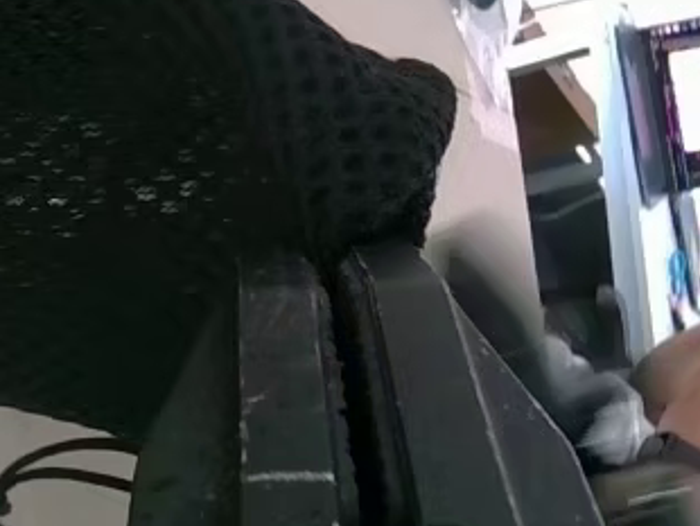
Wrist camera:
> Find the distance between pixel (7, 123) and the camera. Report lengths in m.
0.117 m
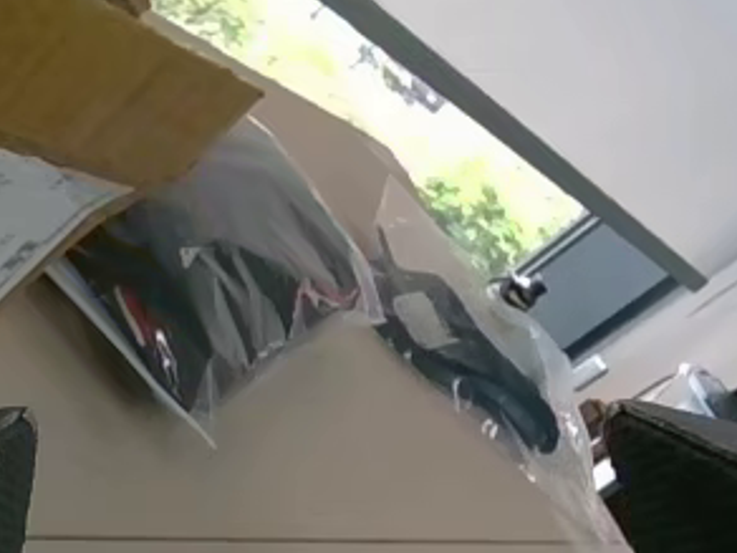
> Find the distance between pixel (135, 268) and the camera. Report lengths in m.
0.359 m
